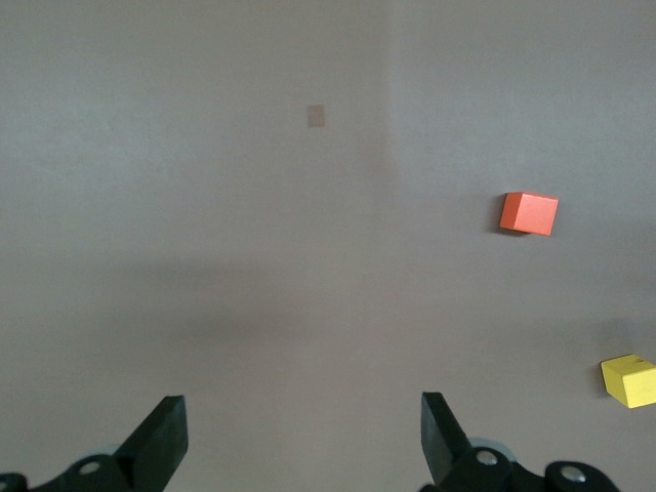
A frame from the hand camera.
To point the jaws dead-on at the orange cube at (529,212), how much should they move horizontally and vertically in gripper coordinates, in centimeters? It's 26.2 centimeters right and 8.0 centimeters up.
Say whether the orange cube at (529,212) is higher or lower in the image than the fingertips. In the image, the orange cube at (529,212) appears higher than the fingertips.
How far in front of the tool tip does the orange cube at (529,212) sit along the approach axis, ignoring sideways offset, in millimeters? The orange cube at (529,212): 349 millimeters.
